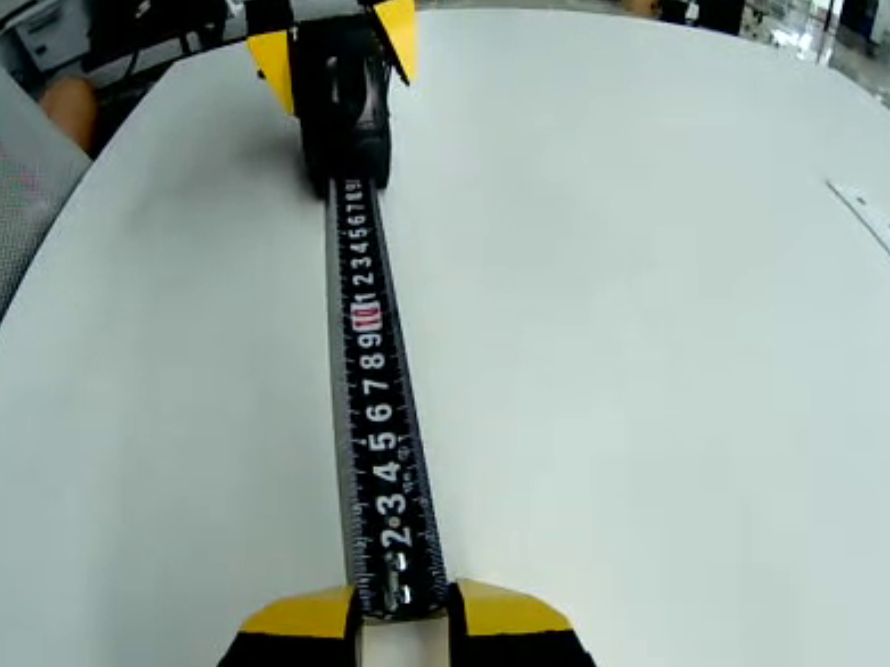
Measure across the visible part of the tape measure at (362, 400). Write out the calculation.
Physical size ≈ 2.3 cm
Edges: (336, 405), (410, 392)
Size in the image = √((410 − 336)² + (405 − 392)²) = 75 px
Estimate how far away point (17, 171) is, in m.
0.268
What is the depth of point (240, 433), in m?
0.164
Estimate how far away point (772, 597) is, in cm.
10.7
